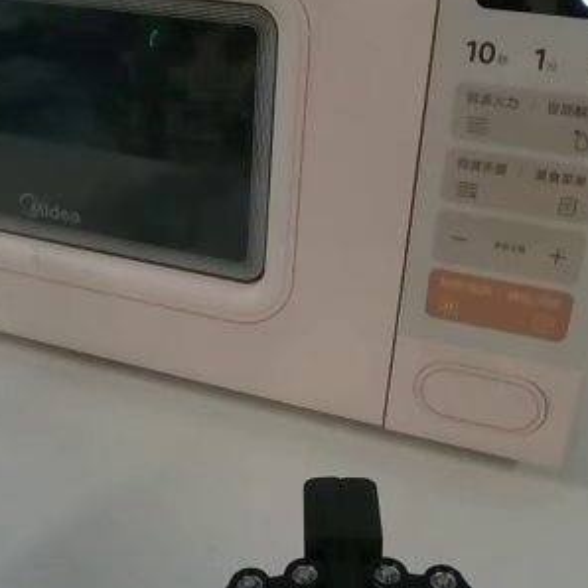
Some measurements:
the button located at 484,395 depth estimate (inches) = 13
